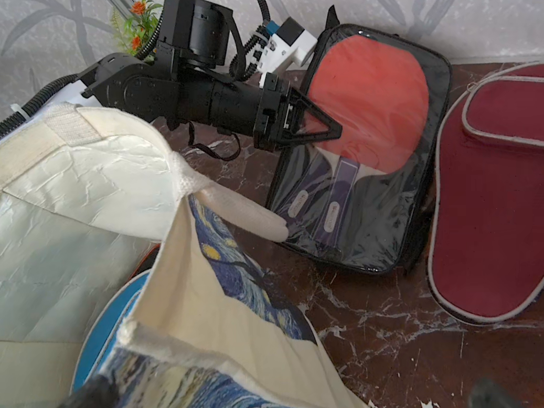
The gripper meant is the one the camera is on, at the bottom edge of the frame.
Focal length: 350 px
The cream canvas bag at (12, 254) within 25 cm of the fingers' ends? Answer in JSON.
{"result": false}
